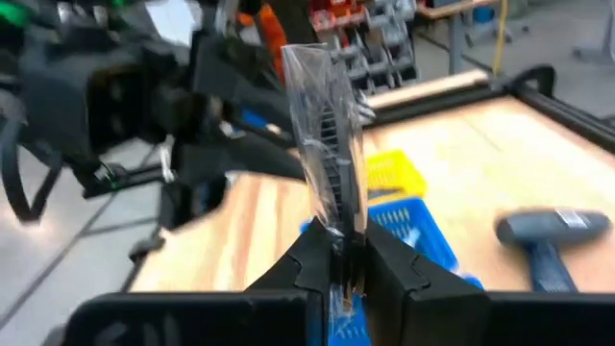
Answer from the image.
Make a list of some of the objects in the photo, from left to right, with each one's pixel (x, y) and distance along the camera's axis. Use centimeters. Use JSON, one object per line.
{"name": "yellow plastic container", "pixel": [393, 172], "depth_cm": 49.4}
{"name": "blue plastic basket", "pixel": [400, 217], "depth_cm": 39.0}

